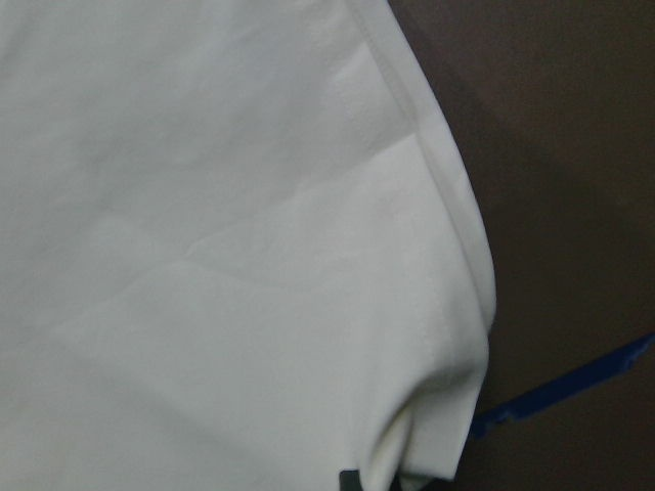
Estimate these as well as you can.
I'd like the distance from the camera to the spot at (25, 433). Tell me briefly. Answer: Around 23.5 centimeters.
I'd like the distance from the camera to the spot at (595, 355). Tell me briefly. Answer: Around 19.5 centimeters.
I'd like the distance from the camera to the spot at (583, 132). Tell me briefly. Answer: Around 19.3 centimeters.
I'd like the distance from the camera to the spot at (78, 312). Tell me briefly. Answer: Around 22.3 centimeters.
